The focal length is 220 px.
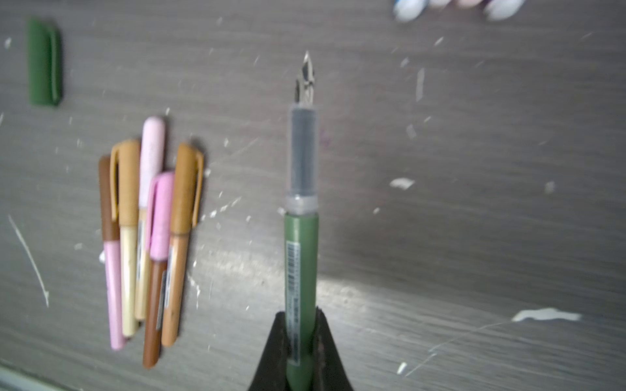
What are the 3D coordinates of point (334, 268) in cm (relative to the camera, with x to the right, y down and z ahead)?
(2.4, 4.5, 14.8)

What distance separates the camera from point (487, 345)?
13.7 cm

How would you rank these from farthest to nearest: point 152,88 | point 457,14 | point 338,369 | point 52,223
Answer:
1. point 52,223
2. point 152,88
3. point 457,14
4. point 338,369

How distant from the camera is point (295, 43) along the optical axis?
143mm

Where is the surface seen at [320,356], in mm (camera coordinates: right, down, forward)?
(7, 46, 68)

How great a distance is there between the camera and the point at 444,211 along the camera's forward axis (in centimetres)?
13.6

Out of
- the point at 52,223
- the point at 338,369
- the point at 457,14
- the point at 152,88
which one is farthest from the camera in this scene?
the point at 52,223

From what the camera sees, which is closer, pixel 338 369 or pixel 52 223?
pixel 338 369

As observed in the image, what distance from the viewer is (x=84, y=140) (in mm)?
171

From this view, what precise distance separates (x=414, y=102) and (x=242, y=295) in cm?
16.6

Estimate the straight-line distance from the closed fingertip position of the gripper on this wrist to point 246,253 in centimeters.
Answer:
7.4

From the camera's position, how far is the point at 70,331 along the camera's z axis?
0.610ft

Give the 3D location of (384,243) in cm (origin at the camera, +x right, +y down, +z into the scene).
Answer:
(5.5, 2.8, 14.2)

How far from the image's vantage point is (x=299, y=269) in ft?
0.236

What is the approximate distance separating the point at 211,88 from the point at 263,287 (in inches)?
5.36

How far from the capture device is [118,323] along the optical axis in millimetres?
166

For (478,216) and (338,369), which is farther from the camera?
(478,216)

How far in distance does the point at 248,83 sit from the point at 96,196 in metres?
0.146

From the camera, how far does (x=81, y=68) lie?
0.168 meters

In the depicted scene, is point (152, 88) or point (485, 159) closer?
point (485, 159)

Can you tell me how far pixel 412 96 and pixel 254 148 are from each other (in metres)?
0.105

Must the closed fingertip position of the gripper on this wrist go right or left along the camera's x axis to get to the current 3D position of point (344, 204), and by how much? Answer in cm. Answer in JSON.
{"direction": "right", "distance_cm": 3.0}

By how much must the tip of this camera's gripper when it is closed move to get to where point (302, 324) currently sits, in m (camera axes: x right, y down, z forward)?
(0.002, -0.010, -0.020)

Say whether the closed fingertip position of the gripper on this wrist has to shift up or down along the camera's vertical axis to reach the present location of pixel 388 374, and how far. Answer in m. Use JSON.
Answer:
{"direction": "down", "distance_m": 0.061}

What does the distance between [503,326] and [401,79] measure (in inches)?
6.13

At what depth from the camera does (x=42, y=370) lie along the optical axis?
19.4 centimetres

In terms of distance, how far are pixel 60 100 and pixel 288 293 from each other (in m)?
0.232
